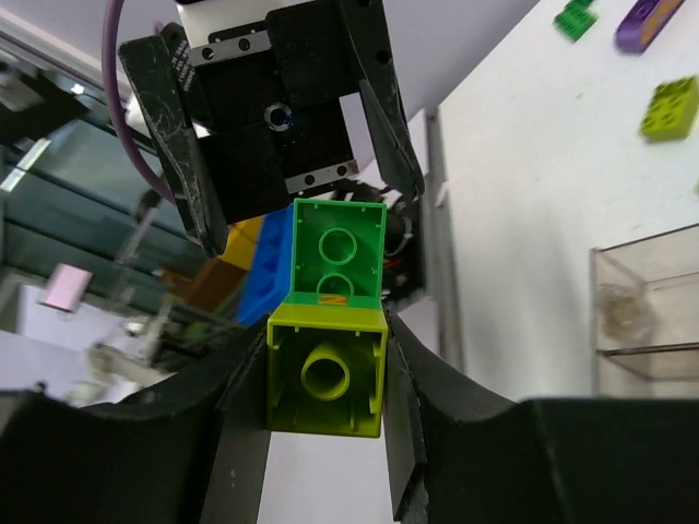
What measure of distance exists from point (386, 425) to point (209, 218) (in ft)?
0.36

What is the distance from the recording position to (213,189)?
0.666 ft

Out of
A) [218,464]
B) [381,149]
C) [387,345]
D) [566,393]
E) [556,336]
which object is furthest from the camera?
[556,336]

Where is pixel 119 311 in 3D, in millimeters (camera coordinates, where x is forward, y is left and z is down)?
(3294, 1786, 336)

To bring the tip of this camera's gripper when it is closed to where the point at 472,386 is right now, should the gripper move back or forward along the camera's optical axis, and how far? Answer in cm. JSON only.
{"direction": "back", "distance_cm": 6.8}

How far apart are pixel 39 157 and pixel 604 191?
520.2 cm

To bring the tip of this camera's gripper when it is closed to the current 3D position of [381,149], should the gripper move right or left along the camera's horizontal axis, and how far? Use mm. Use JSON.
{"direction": "right", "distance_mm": 22}

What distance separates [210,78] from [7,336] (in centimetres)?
442.2

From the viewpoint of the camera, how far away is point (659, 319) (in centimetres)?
31.7

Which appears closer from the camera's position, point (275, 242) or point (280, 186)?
point (280, 186)

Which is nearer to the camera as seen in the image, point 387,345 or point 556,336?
point 387,345

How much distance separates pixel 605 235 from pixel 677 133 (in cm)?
9.9

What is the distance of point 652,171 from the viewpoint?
0.37 metres

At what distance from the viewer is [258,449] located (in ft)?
0.34

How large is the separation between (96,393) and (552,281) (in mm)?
1160

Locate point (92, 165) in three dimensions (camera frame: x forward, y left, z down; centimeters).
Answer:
(432.3, 262.9, -105.1)

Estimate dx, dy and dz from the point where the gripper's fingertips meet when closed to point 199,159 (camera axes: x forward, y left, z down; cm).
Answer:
(4.4, 6.2, -6.6)

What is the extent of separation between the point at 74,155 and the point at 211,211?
5016mm

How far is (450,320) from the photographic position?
52.1 centimetres

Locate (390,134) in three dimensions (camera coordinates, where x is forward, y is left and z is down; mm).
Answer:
(192, -18, -60)

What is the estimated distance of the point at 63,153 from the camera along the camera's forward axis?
423.8 cm

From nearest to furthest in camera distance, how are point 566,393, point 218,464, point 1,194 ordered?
point 218,464
point 566,393
point 1,194

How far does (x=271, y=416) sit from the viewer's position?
0.11 meters

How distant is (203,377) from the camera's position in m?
0.09

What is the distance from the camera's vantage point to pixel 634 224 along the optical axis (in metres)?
0.36

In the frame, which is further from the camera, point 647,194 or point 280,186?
point 647,194

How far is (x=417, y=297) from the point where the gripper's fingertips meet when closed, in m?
0.46
